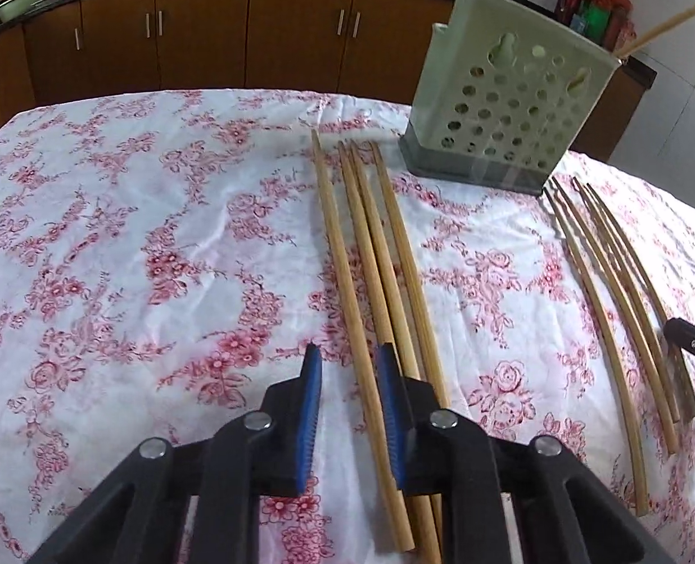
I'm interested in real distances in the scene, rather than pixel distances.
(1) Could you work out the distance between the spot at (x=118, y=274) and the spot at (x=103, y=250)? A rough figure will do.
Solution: 22 mm
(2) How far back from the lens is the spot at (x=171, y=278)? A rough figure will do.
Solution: 150 mm
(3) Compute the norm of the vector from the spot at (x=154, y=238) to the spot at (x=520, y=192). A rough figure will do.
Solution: 266 mm
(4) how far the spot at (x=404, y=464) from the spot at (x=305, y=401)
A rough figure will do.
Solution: 32 mm
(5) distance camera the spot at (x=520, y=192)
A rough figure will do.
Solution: 252 mm
